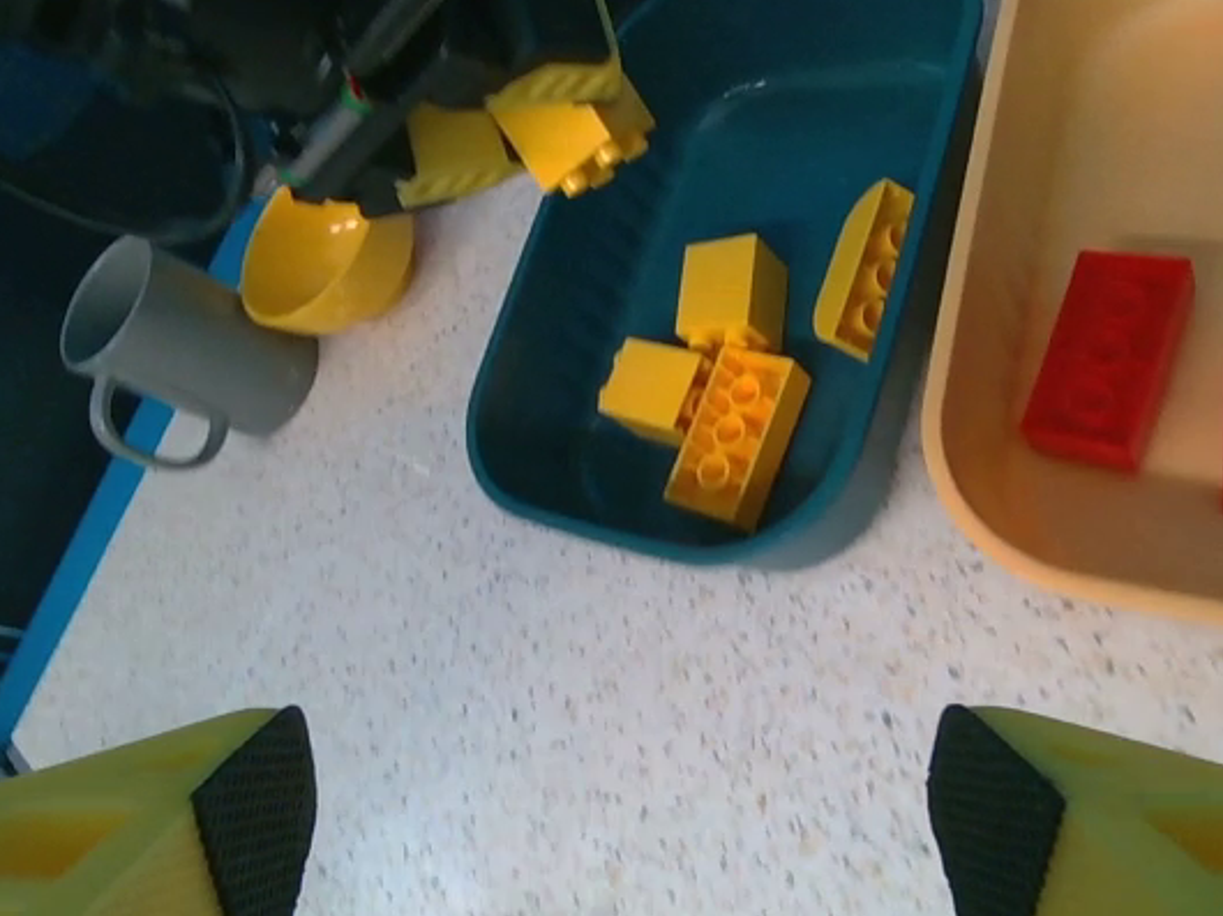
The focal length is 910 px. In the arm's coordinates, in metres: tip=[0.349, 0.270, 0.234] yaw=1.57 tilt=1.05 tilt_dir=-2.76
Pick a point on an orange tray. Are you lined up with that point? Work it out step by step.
Orange tray: pixel (1161, 114)
Going straight down, the gripper lands at: (1037, 831)
Offset right in the image: about 0.088 m
Offset up in the image: about 0.223 m
Image right, in the arm's axes = (cos(yaw), sin(yaw)) = (cos(1.57), sin(1.57)) = (0.001, 1.000)
Image up, in the arm's axes = (-sin(yaw), cos(yaw)) = (-1.000, 0.001)
Move = offset right * image right + offset up * image up = 0.088 * (0.001, 1.000) + 0.223 * (-1.000, 0.001) = (-0.223, 0.088) m
Goal = tip + move = (0.349, 0.270) + (-0.223, 0.088) = (0.126, 0.358) m
Distance to move = sqrt((-0.223)^2 + 0.088^2) = 0.240 m
Lined up (within 0.02 m)? 0.240 >= 0.02, so no
